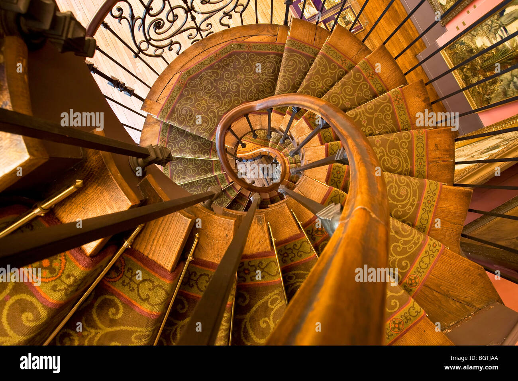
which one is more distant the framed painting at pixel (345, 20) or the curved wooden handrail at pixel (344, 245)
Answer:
framed painting
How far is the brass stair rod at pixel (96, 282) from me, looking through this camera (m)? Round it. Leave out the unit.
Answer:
1.06
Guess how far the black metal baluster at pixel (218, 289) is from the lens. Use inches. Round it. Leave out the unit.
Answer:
27
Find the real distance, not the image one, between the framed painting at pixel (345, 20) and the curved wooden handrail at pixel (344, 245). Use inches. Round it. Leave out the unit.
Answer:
170
